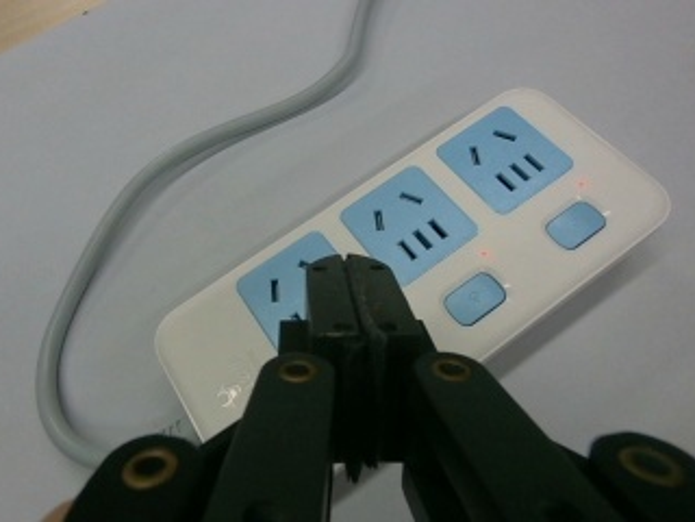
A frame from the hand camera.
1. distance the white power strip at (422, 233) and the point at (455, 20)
I'd say 14.3 cm.
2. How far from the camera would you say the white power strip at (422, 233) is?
Roughly 15.7 cm from the viewpoint.
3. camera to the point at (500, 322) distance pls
Around 14.5 cm.
